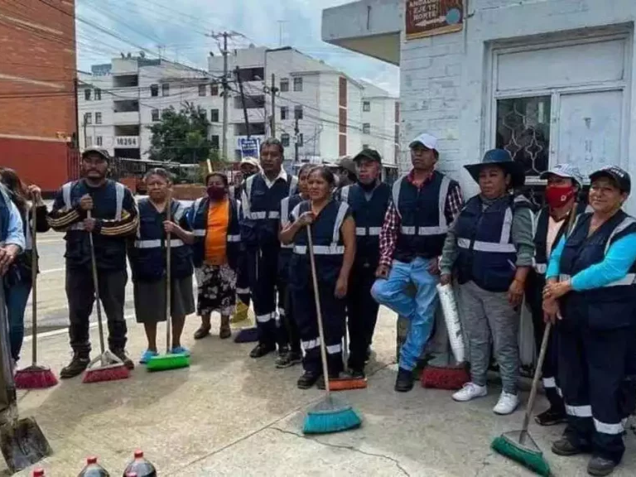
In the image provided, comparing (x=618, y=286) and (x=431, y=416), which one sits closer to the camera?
(x=618, y=286)

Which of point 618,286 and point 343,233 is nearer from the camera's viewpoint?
point 618,286

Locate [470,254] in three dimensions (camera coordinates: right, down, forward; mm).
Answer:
(1031, 109, 4183)

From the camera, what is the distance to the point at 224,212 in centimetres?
607

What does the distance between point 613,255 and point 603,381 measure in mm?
702

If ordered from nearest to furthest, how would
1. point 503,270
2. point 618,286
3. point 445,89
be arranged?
point 618,286, point 503,270, point 445,89

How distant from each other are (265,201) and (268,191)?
3.8 inches

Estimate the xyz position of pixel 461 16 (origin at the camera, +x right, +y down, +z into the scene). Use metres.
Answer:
(1.10, -1.70, 4.76)

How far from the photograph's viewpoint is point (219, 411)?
4456 millimetres

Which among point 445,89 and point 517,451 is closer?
point 517,451

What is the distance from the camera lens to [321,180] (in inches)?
187

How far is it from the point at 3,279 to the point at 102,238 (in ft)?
3.40

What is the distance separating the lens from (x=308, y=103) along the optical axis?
5507cm

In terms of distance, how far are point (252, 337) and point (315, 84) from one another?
50.8m

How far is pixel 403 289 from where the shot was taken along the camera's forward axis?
4.66 m

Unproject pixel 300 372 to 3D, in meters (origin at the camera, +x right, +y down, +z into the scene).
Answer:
(-0.15, 1.12, 5.27)

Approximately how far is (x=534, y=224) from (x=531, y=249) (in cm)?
19

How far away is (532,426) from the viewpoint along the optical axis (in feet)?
13.1

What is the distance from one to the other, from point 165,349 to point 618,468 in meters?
4.02

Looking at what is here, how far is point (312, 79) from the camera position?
2167 inches

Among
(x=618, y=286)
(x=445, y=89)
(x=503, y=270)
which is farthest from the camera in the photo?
(x=445, y=89)

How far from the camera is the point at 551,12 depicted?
14.1 ft

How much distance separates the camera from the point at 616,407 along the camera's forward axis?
3.35 meters
